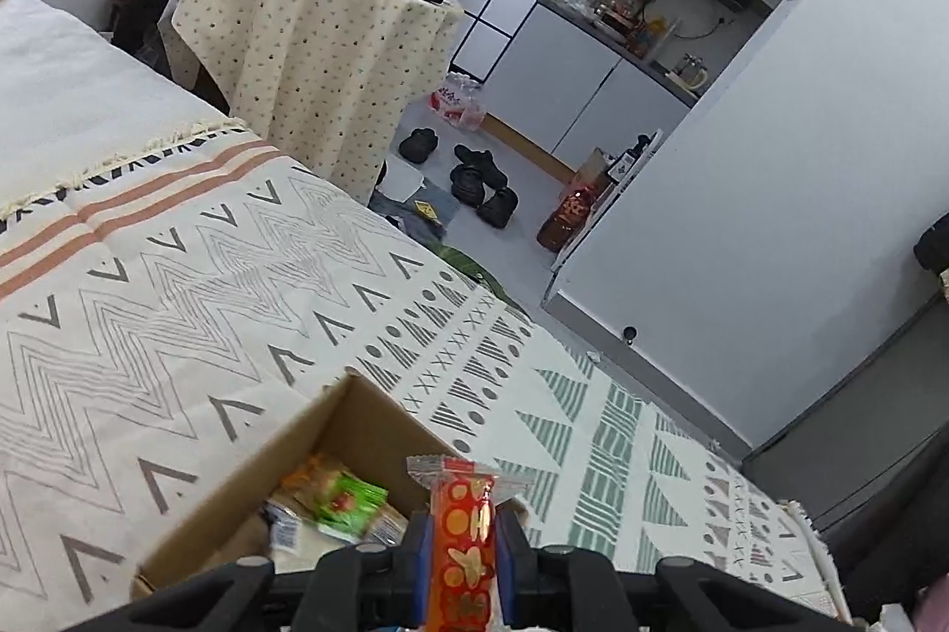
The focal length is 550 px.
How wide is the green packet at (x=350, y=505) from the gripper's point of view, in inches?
I'd put it at 1.3 inches.
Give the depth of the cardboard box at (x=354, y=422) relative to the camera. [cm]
Close to 37.1 centimeters.
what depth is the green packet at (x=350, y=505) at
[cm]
It's 34.1 centimeters away.
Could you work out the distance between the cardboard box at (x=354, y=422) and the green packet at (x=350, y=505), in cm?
The distance is about 6.0 centimeters.
